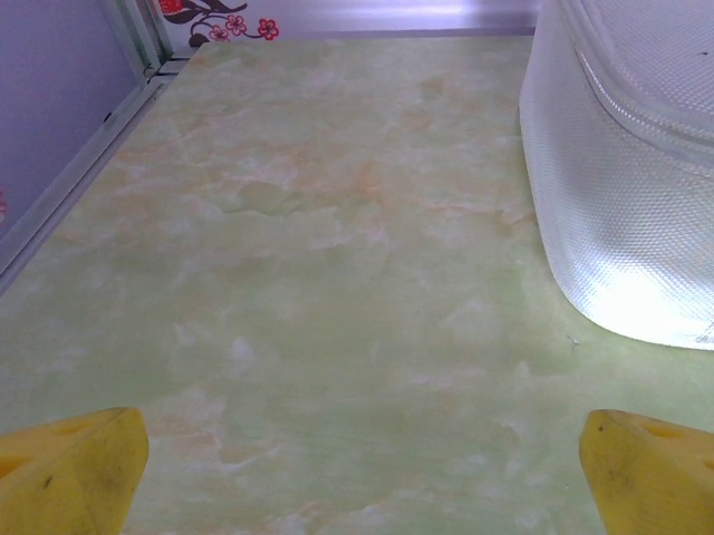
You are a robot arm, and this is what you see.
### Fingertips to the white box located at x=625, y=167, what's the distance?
11.3 cm

